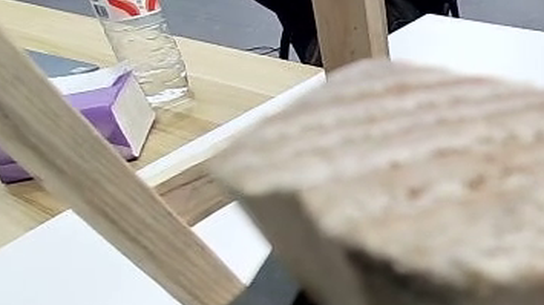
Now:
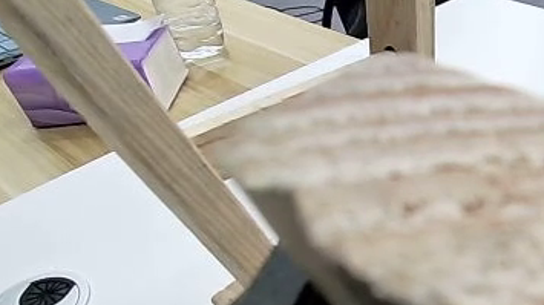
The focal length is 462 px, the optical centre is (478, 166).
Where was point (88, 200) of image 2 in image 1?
[70, 245]
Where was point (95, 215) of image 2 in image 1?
[81, 259]
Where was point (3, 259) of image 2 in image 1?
out of view
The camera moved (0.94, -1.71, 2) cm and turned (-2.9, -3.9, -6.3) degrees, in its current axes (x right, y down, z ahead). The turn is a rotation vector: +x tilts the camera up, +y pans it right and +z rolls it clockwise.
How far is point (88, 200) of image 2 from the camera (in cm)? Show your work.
Match in image 1: (70, 245)
Lens distortion: small
Without the rotation = (70, 245) rotated by (2.9, 3.9, 6.3) degrees = (120, 177)
Shift in x = 120 − 88 = 32 px
Pixels from centre = 120 − 478 = -358 px
Depth = (focal length × move right − pixels from centre × move ahead) ÷ shift = (462 × 0.94 − (-358) × 2) ÷ 32 = (434.28 − (-716)) ÷ 32 = 1150.28 ÷ 32 = 35.9 cm
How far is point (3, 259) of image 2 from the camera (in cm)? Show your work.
Match in image 1: out of view, so can't triangulate
Depth ≈ 31.1 cm
